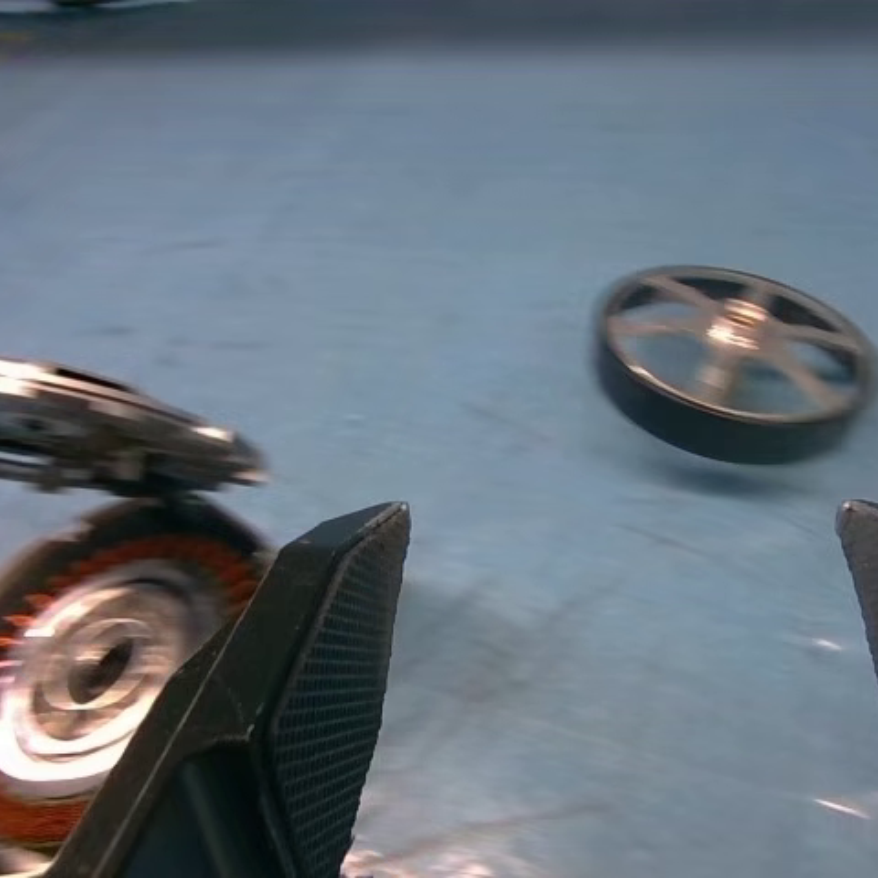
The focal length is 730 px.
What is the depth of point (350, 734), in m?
0.08
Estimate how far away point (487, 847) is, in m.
0.16
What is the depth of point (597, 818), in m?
0.17
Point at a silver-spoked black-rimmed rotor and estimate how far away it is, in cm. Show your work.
Location: (728, 364)
Edge pixels: (598, 336), (872, 397)
Apparent size = √((872 - 598)² + (397 - 336)²) = 281 px
Physical size ≈ 9.0 cm
Distance = focal length · physical size / apparent size = 730 · 9.0 / 281 = 23.4 cm
